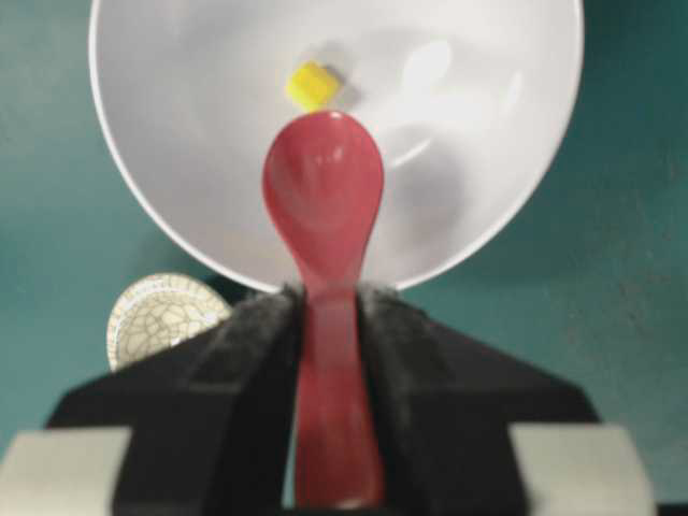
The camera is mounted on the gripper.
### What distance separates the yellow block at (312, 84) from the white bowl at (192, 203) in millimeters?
About 56 mm.

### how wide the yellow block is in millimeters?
About 15 mm.

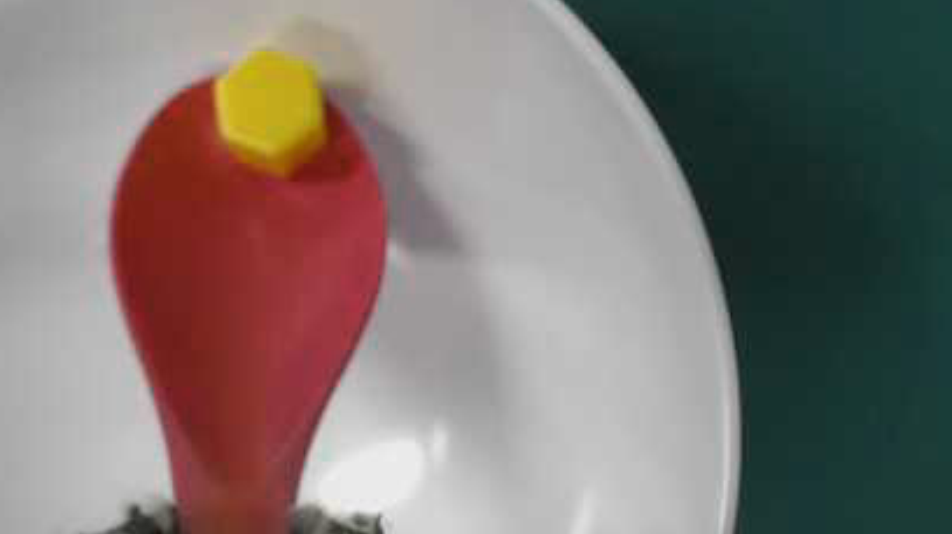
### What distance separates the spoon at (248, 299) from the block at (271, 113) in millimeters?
About 28 mm.

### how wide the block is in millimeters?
About 15 mm.

